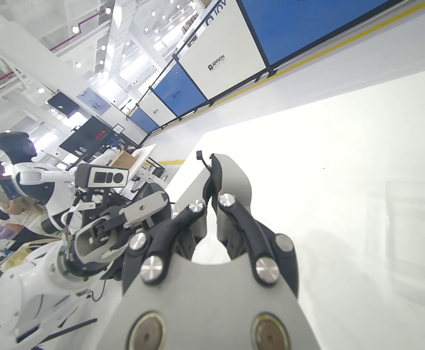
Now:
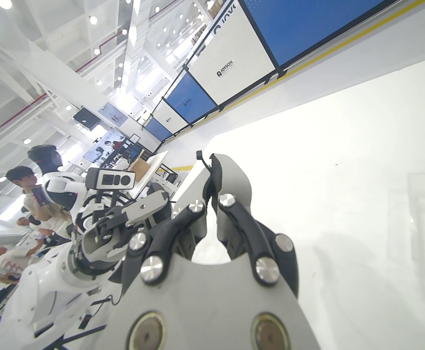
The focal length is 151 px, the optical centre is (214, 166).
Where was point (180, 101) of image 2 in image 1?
[168, 93]
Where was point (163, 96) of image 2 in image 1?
[150, 86]
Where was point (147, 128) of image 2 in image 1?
[132, 119]
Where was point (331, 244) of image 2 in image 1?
[317, 242]
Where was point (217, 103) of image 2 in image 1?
[208, 97]
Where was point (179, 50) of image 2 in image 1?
[168, 37]
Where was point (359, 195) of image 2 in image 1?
[343, 197]
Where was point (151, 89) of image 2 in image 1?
[137, 77]
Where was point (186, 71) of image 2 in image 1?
[176, 61]
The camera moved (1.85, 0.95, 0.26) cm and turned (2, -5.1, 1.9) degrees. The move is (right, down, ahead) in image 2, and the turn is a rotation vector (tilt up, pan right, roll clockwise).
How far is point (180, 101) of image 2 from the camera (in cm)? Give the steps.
In image 1: (168, 93)
Lens distortion: small
Corrected for the turn = (168, 93) rotated by (-2, 5.1, -1.9) degrees = (181, 102)
Disparity in x = 181 − 180 = 1 px, too small to triangulate
Depth ≈ 344.6 cm
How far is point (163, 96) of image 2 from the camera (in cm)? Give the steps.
In image 1: (150, 86)
Lens distortion: small
Corrected for the turn = (150, 86) rotated by (-2, 5.1, -1.9) degrees = (164, 97)
Disparity in x = 164 − 163 = 1 px, too small to triangulate
Depth ≈ 352.9 cm
